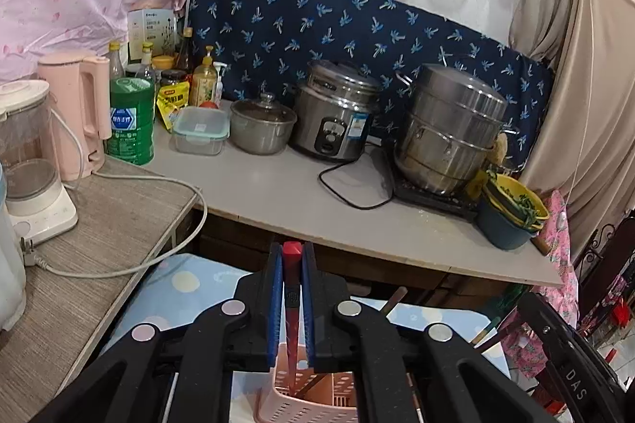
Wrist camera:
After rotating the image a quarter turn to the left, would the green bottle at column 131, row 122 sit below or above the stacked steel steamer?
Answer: below
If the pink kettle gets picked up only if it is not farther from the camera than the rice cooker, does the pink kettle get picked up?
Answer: yes
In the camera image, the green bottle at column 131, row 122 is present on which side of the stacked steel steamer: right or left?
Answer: left
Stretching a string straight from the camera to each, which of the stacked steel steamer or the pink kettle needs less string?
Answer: the pink kettle
